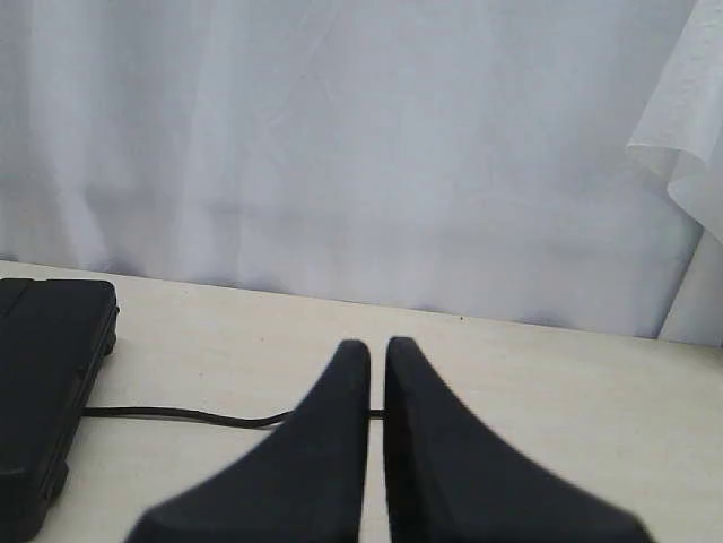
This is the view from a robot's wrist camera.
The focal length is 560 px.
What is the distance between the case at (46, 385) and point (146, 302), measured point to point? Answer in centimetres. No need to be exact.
28
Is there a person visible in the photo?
No, there is no person visible in the photo.
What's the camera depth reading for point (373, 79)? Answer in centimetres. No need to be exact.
61
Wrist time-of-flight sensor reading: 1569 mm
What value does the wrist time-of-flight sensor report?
1569 mm
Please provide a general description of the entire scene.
The photo shows a pale, light wood-toned surface with a white sheet-like backdrop hanging behind it. A black, case-like object stands at the left edge, and a black cord runs across the surface. Two dark gripper fingers extend into view from the bottom.
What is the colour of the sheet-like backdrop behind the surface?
White
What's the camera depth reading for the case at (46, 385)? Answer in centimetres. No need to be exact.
39
